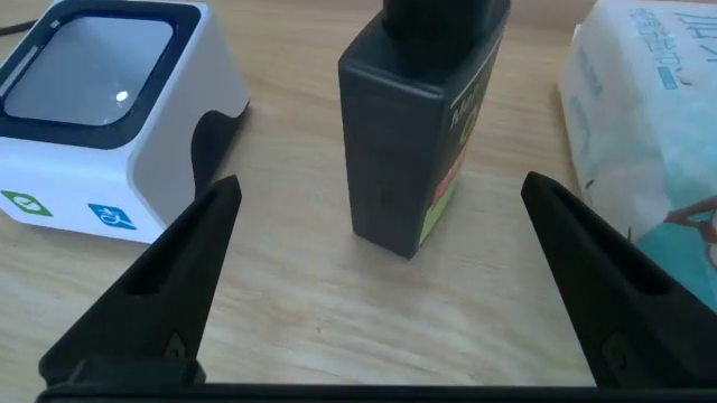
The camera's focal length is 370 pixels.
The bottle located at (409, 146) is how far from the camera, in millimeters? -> 116 millimeters
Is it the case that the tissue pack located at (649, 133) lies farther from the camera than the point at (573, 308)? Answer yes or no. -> Yes
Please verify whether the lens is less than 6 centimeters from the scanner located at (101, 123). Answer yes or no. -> No
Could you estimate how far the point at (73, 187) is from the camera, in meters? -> 0.156 meters
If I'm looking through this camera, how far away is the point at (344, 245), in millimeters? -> 192 millimeters
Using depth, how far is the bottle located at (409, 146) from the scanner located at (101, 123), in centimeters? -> 13.6 centimeters
